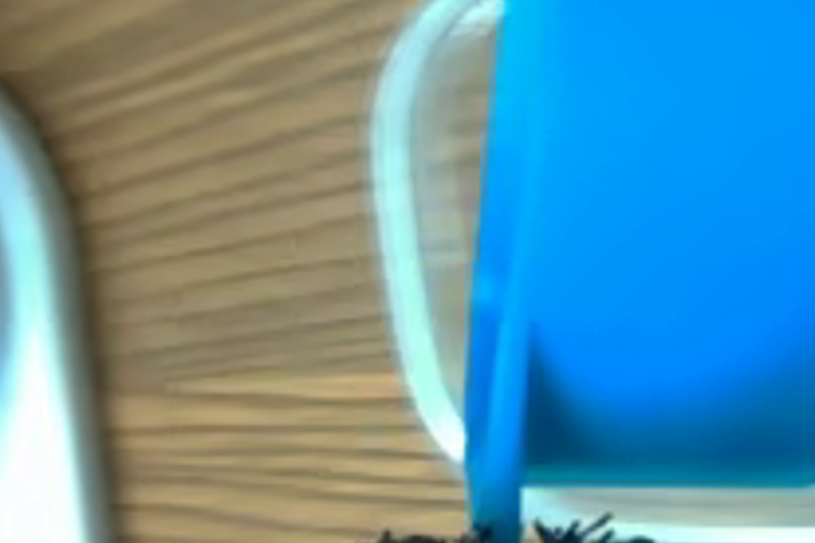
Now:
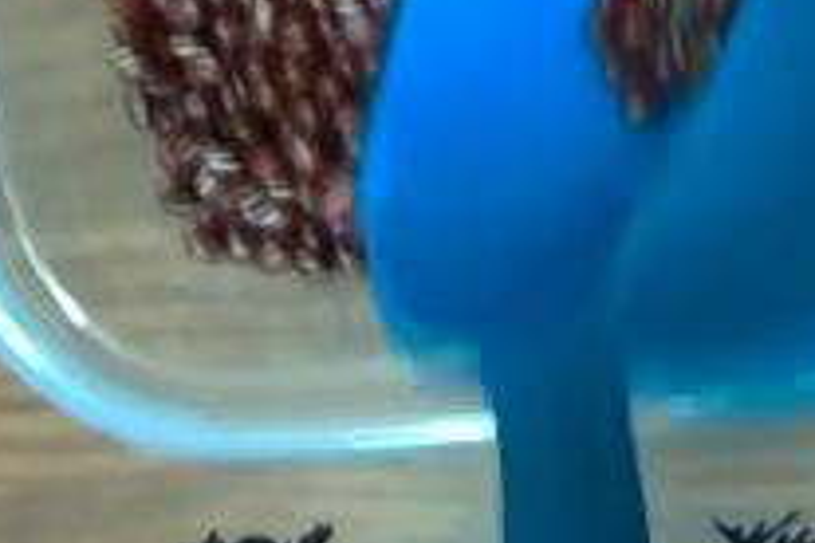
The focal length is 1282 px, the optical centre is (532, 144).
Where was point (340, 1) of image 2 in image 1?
hidden
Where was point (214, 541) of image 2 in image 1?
out of view
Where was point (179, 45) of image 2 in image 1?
hidden
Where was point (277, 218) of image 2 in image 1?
hidden
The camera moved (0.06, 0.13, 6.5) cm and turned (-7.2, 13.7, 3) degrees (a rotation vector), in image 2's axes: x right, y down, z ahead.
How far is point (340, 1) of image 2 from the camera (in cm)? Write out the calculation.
In image 1: hidden, so can't triangulate
Depth ≈ 20.1 cm
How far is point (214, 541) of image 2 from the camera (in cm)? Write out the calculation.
In image 1: out of view, so can't triangulate
Depth ≈ 26.4 cm
